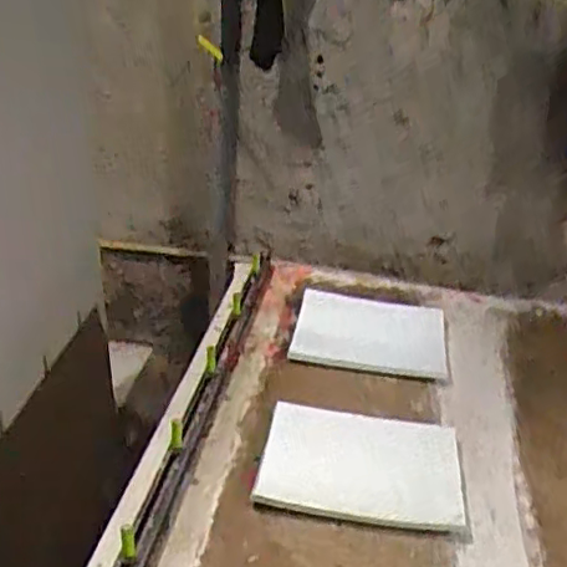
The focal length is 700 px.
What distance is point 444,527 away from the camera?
85.7 cm

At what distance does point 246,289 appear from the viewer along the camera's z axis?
4.238ft

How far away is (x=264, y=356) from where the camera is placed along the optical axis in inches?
46.01

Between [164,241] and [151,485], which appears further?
[164,241]

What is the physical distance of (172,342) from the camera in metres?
2.266

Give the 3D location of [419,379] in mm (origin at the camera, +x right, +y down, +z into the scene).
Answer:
(216, 153, 1109)

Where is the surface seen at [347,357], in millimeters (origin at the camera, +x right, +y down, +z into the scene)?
(106, 122, 1154)

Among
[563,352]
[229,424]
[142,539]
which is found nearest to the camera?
[142,539]

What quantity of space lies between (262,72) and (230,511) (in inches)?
48.81

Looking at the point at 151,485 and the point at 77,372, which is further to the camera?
the point at 77,372

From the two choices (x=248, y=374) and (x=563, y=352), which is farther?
(x=563, y=352)

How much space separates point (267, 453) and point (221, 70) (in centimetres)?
102.8

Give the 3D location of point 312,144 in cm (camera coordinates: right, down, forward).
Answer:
(7.8, -37.3, 189.3)

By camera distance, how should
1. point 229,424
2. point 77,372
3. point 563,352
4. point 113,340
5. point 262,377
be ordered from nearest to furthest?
1. point 229,424
2. point 262,377
3. point 563,352
4. point 77,372
5. point 113,340

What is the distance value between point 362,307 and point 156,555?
62.4 centimetres

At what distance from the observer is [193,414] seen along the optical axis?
37.68 inches

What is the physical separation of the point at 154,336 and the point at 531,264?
117.0cm

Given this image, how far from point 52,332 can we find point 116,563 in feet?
3.369

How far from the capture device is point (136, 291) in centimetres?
216.1

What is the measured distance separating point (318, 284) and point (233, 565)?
676mm

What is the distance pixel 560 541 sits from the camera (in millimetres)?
864

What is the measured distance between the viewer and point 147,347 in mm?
2264

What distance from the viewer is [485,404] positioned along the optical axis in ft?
3.566
